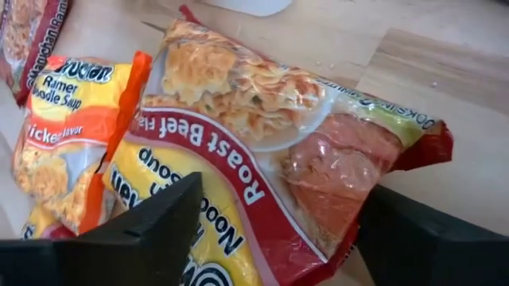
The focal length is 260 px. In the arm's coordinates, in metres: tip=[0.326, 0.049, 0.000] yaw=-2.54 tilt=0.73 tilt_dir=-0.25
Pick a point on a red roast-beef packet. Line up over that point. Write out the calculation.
Red roast-beef packet: at (270, 160)
Spot straight below the gripper: (277, 186)
Error right in the image: about 0.010 m, after correcting for the viewing angle (in raw pixels, the point is left of the landing spot)
Error up in the image: about 0.009 m
Image right, in the arm's axes = (cos(yaw), sin(yaw)) = (cos(-2.54), sin(-2.54)) = (-0.824, -0.566)
Image up, in the arm's axes = (-sin(yaw), cos(yaw)) = (0.566, -0.824)
Move = error right * image right + error up * image up = 0.010 * (-0.824, -0.566) + 0.009 * (0.566, -0.824) = (-0.003, -0.013) m
Goal = tip + move = (0.326, 0.049) + (-0.003, -0.013) = (0.323, 0.036) m
Length of the move = sqrt((-0.003)^2 + (-0.013)^2) = 0.013 m
Lined up before moving (within 0.02 m)? 0.013 < 0.02, so yes
